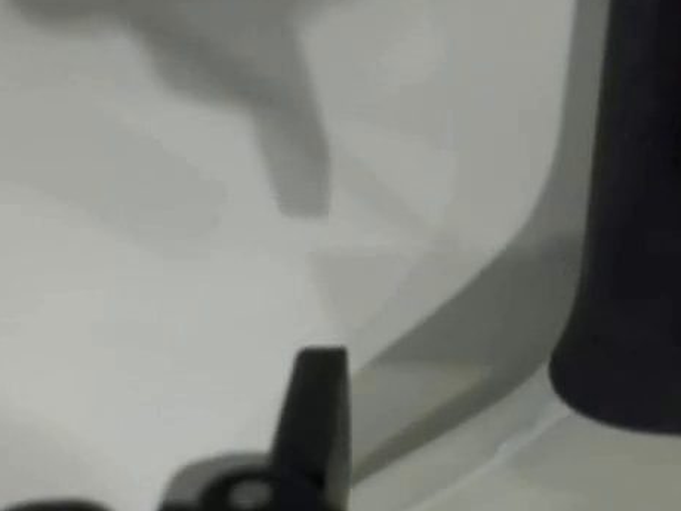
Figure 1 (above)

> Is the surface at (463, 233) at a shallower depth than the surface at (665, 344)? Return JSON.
{"value": false}
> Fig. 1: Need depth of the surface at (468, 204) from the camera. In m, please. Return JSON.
{"value_m": 0.173}
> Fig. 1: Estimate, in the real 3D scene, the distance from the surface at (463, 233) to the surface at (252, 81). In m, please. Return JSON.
{"value_m": 0.043}
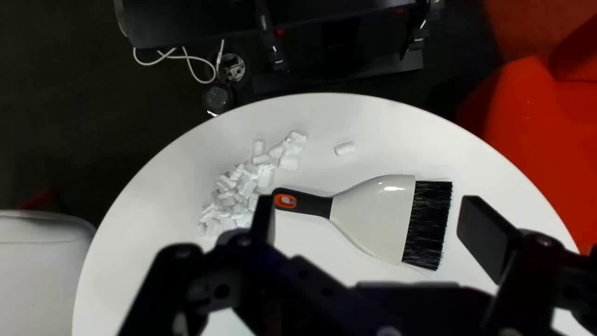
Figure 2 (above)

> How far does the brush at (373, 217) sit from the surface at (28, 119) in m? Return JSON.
{"value_m": 1.391}
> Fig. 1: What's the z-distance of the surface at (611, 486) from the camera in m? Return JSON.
{"value_m": 0.167}
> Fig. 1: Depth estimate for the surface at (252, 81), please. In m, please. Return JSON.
{"value_m": 0.160}
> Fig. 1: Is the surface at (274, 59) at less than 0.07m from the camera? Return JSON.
{"value": false}
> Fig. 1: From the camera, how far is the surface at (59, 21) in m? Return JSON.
{"value_m": 0.155}
